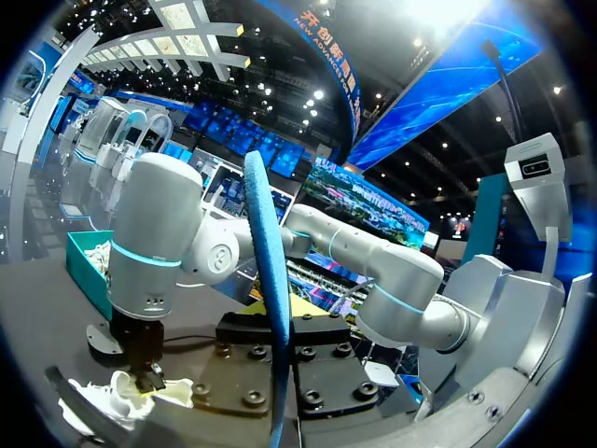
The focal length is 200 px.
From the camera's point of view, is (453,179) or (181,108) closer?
(453,179)

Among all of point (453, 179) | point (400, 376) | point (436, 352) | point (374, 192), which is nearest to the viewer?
point (436, 352)

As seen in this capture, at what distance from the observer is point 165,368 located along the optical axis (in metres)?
0.337

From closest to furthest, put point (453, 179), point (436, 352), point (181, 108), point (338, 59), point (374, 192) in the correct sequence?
point (436, 352), point (374, 192), point (338, 59), point (453, 179), point (181, 108)

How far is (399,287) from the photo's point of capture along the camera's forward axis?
0.280 m

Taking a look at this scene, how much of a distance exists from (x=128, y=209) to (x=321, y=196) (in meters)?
2.263

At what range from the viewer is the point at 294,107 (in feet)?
17.638

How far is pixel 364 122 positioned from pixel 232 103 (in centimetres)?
472.7

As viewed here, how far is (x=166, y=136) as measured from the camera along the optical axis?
15.317 ft

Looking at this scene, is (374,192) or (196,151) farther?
(196,151)

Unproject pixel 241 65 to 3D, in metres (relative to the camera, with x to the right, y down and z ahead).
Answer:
(-1.291, -4.004, 3.713)

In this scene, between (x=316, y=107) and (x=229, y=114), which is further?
(x=229, y=114)

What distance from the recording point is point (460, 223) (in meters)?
5.219

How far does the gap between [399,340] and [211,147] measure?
733.6 cm

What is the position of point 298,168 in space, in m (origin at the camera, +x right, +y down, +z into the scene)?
(0.208, -1.889, 6.621)

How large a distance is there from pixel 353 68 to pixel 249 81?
126.73 inches

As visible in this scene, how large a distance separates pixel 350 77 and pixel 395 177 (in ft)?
13.500

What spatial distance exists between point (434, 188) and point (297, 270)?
20.249 ft

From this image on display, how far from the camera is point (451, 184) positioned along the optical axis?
4881mm

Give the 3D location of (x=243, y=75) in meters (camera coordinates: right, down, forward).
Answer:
(-1.434, -4.426, 4.554)

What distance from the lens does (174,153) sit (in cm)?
573.4

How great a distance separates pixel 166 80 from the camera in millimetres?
4886

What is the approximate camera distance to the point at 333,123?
5.333 m
